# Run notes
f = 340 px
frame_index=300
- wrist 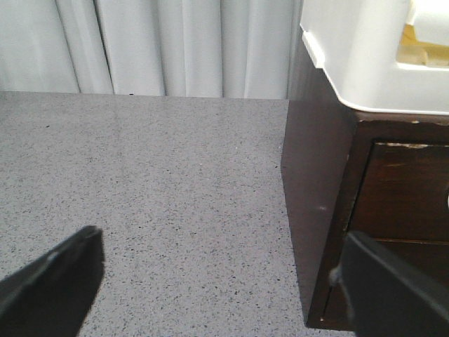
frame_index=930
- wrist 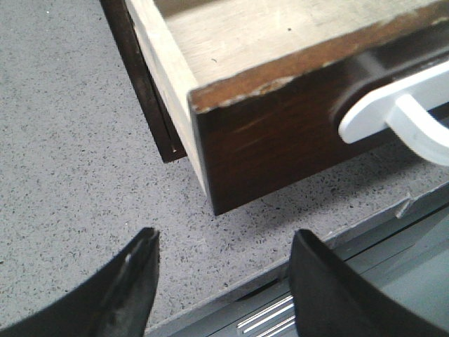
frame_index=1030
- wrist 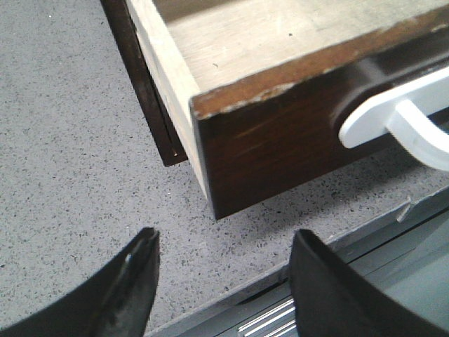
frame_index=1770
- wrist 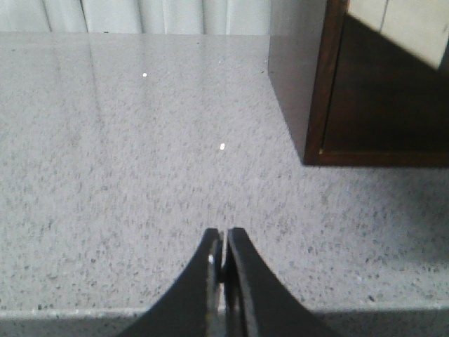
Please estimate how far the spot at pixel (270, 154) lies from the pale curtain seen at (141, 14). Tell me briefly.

Close to 0.51 m.

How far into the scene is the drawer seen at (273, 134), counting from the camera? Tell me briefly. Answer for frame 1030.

0.12 m or so.

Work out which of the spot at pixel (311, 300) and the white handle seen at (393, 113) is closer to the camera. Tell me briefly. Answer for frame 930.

I'd say the spot at pixel (311, 300).

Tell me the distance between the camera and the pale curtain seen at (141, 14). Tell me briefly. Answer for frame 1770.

The pale curtain seen at (141, 14) sits about 0.67 m away.

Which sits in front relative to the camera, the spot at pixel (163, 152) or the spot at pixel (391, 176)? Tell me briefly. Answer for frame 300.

The spot at pixel (391, 176) is nearer.

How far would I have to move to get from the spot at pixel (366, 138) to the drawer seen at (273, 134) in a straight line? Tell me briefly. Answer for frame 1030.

About 0.05 m apart.

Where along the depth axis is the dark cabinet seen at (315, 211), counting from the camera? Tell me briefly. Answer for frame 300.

Somewhere near 0.29 m.

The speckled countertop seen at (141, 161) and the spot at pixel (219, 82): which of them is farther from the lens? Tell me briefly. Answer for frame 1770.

The spot at pixel (219, 82) sits farther back.

